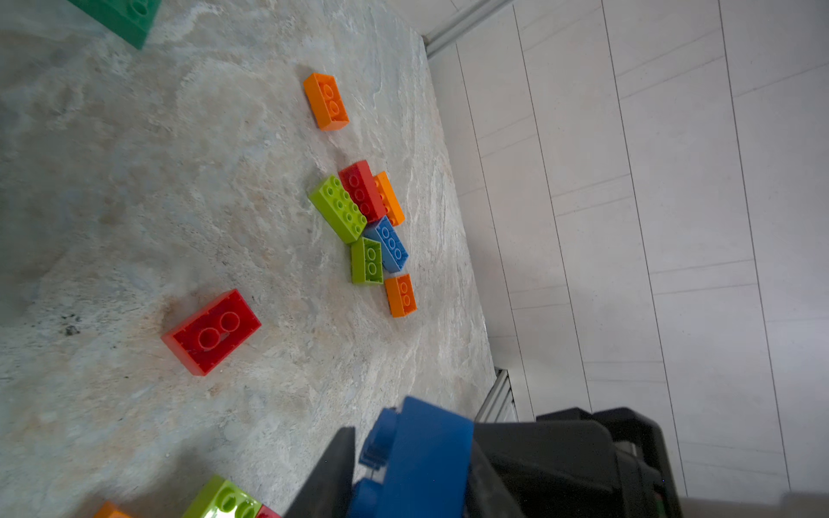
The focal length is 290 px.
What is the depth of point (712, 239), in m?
0.474
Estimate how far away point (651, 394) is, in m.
0.556
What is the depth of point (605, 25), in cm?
49.6
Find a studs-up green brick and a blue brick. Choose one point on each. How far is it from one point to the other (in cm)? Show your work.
Studs-up green brick: at (329, 197), depth ≈ 29.2 cm
Blue brick: at (421, 490), depth ≈ 6.7 cm
Difference across the image ≈ 14.1 cm
Depth difference = 29.2 - 6.7 = 22.5 cm
Straight-line distance = sqrt(difference across the image^2 + depth difference^2) = sqrt(14.1^2 + 22.5^2) = 26.6 cm
